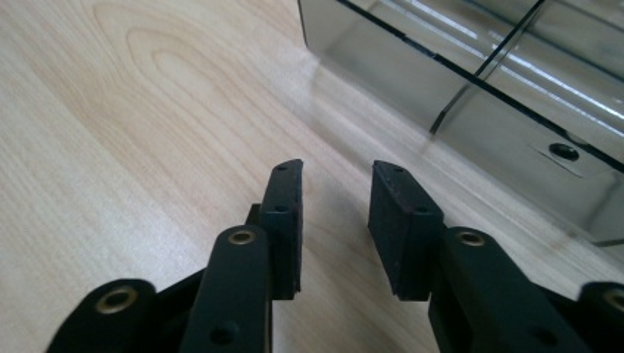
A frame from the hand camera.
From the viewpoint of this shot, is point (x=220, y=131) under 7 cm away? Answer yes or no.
no
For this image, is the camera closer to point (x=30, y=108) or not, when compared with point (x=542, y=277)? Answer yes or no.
no
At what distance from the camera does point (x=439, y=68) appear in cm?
9
